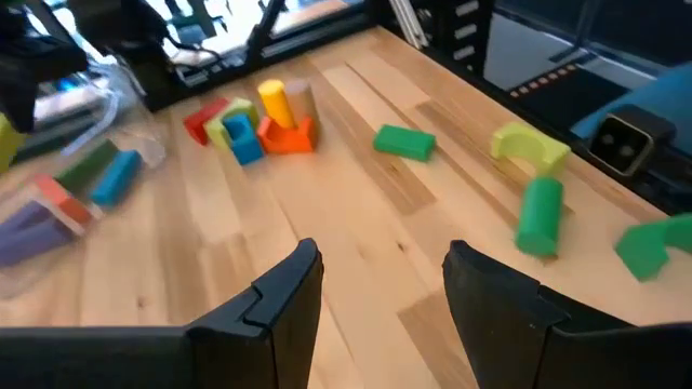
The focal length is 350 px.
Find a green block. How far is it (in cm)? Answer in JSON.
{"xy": [404, 142], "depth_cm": 36.4}
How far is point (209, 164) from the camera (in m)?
0.415
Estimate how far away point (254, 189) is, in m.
0.375
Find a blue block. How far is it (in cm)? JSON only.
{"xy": [245, 146], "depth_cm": 38.6}
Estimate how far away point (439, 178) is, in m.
0.343
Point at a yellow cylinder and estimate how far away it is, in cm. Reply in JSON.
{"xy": [273, 93], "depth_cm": 38.2}
